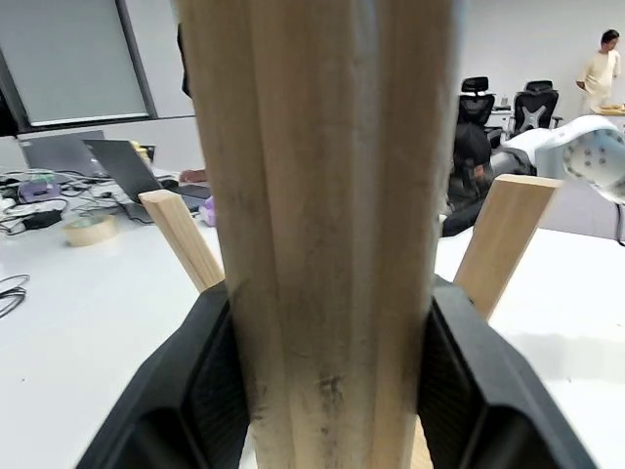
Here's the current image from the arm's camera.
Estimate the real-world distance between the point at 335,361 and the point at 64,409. Just about 17 inches.
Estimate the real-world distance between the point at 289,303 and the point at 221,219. Just about 1 inch.
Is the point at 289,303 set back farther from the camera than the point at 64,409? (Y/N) N
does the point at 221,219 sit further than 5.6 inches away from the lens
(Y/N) N
